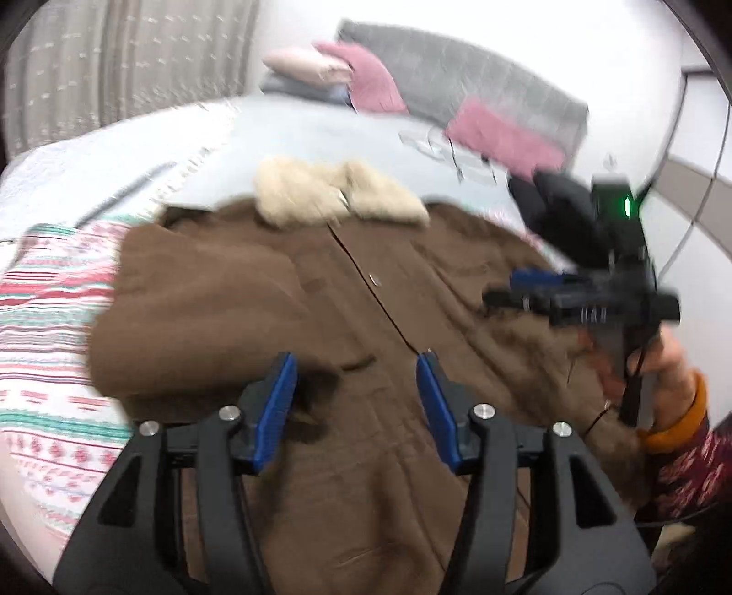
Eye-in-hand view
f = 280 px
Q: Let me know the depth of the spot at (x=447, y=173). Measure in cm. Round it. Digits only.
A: 82
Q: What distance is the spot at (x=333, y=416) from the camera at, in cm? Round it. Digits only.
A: 22
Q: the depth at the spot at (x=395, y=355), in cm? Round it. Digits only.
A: 26
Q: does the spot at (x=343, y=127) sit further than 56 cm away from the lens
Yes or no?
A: yes
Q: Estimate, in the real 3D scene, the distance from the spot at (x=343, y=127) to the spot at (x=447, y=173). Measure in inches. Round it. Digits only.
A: 17
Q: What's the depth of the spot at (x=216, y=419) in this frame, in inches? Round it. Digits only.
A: 3
